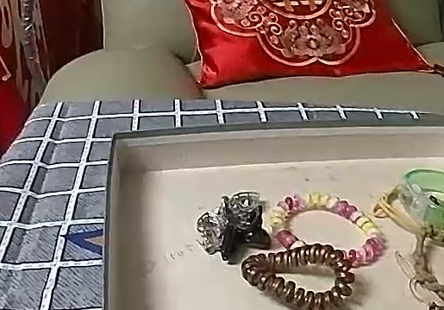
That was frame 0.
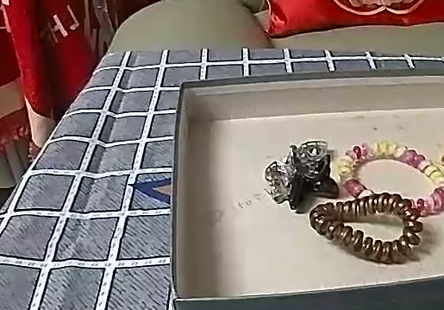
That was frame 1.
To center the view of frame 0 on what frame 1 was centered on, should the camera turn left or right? Left
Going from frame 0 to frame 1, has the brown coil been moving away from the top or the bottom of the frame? The bottom
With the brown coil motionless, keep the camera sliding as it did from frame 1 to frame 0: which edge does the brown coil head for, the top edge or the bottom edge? The bottom edge
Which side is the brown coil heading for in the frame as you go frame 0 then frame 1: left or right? Right
